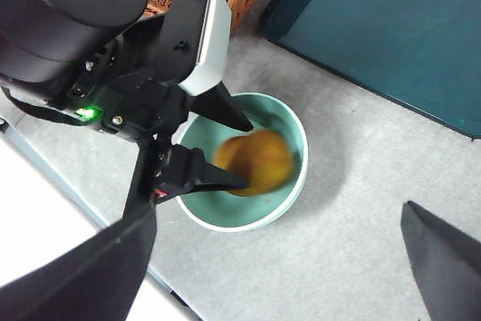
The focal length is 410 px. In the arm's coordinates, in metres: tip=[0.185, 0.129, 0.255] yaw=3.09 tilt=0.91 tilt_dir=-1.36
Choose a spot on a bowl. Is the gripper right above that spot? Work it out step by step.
Bowl: at (220, 211)
Going straight down, the gripper lands at: (370, 292)
Offset right in the image ~ -0.115 m
Offset up in the image ~ 0.062 m
Image right, in the arm's axes = (cos(yaw), sin(yaw)) = (cos(3.09), sin(3.09)) = (-0.999, 0.052)
Image up, in the arm's axes = (-sin(yaw), cos(yaw)) = (-0.052, -0.999)
Move = offset right * image right + offset up * image up = -0.115 * (-0.999, 0.052) + 0.062 * (-0.052, -0.999) = (0.112, -0.068) m
New position = tip + move = (0.185, 0.129) + (0.112, -0.068) = (0.297, 0.061) m
Distance to move = sqrt(0.112**2 + (-0.068)**2) = 0.131 m
Lined up (within 0.02 m)? 0.131 >= 0.02, so no
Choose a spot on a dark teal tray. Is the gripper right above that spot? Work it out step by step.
Dark teal tray: at (449, 37)
Going straight down, the gripper lands at: (370, 292)
Offset right in the image ~ 0.096 m
Offset up in the image ~ 0.216 m
Image right, in the arm's axes = (cos(yaw), sin(yaw)) = (cos(3.09), sin(3.09)) = (-0.999, 0.052)
Image up, in the arm's axes = (-sin(yaw), cos(yaw)) = (-0.052, -0.999)
Move = offset right * image right + offset up * image up = 0.096 * (-0.999, 0.052) + 0.216 * (-0.052, -0.999) = (-0.107, -0.211) m
New position = tip + move = (0.185, 0.129) + (-0.107, -0.211) = (0.078, -0.082) m
Distance to move = sqrt((-0.107)**2 + (-0.211)**2) = 0.237 m
Lined up (within 0.02 m)? 0.237 >= 0.02, so no
